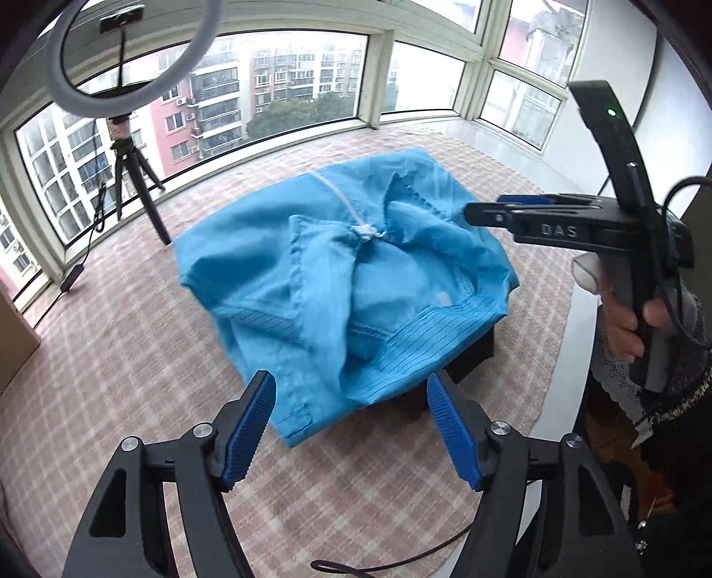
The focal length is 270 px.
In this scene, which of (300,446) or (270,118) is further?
(270,118)

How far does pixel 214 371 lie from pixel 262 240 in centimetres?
14.7

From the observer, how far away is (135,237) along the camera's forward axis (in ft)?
1.182

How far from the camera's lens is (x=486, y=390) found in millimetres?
275

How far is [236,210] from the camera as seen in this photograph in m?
0.236

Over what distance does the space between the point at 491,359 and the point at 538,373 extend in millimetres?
78

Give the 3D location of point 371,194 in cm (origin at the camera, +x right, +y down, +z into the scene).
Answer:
(2.0, -11.6, 27.9)

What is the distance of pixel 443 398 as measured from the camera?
3.79 inches

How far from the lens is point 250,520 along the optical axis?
175 mm

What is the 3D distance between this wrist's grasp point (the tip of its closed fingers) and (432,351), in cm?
6.7

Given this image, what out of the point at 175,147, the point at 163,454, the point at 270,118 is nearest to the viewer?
the point at 163,454

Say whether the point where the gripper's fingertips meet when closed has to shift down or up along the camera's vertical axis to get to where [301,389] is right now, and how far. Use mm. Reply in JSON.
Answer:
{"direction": "down", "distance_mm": 26}

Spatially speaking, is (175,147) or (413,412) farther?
(175,147)

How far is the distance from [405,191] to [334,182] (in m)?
0.073

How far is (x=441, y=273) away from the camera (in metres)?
0.240

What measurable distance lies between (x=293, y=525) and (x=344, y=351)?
174 mm

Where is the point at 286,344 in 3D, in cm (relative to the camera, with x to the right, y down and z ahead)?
(-4.9, 3.2, 20.2)

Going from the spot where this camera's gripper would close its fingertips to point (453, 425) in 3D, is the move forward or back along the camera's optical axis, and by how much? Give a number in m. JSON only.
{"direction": "back", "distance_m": 0.047}

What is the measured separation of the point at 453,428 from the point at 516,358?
28.4 centimetres

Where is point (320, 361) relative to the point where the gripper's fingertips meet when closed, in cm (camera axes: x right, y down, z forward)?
(-2.0, 0.2, 3.7)

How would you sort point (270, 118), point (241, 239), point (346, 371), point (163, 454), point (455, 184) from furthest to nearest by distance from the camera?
1. point (270, 118)
2. point (455, 184)
3. point (241, 239)
4. point (346, 371)
5. point (163, 454)

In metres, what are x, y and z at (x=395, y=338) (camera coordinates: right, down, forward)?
(0.029, 0.025, 0.185)

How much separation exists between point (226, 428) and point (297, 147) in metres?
0.655

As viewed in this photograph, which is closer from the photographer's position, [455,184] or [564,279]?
[455,184]

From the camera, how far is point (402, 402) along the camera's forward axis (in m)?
0.260

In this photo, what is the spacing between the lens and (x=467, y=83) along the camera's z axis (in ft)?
2.941

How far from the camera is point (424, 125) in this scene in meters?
0.821
